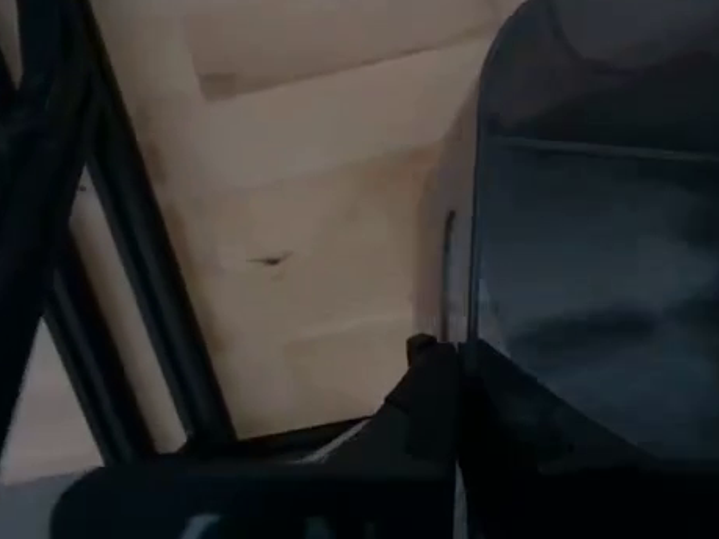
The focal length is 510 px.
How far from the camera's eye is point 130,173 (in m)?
0.299

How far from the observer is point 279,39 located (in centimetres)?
28.1

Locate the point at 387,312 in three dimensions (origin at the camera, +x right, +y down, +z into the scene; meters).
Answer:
(0.018, 0.027, 0.315)

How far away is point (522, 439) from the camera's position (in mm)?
63

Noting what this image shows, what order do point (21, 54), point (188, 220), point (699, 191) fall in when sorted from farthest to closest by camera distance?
point (188, 220), point (21, 54), point (699, 191)

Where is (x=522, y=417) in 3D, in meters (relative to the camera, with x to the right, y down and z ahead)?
(0.023, 0.021, 0.068)

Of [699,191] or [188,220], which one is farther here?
[188,220]

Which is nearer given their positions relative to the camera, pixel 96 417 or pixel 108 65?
pixel 108 65

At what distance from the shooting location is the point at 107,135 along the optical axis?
293 millimetres

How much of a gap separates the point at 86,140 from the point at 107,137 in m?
0.031

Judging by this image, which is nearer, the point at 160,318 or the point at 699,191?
the point at 699,191

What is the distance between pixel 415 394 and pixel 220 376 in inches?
11.21

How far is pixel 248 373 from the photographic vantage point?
336mm

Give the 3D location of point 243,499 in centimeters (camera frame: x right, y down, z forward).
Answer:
(-0.8, 1.5, 3.5)

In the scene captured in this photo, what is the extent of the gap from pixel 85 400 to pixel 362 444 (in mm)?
328

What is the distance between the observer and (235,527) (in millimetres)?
35

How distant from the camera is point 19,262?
0.688ft

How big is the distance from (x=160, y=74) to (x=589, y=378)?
27.3cm

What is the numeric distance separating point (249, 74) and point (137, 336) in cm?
17.2

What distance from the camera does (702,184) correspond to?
22.0cm

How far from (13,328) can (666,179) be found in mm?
276

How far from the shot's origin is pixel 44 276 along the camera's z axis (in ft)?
0.711

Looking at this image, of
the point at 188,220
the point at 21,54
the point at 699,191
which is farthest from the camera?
the point at 188,220
